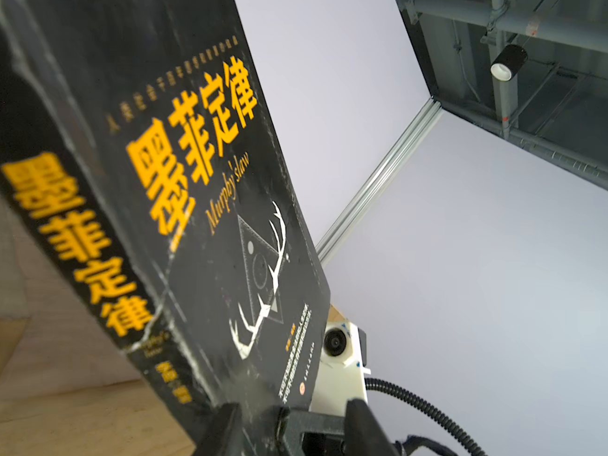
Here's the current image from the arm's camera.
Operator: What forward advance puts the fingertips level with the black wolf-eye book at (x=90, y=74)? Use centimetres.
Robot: 1.9
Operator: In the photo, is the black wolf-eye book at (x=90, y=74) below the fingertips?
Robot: No.
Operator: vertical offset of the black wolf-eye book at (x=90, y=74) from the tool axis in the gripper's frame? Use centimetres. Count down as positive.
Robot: -8.7
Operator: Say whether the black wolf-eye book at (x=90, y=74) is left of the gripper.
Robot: Yes.
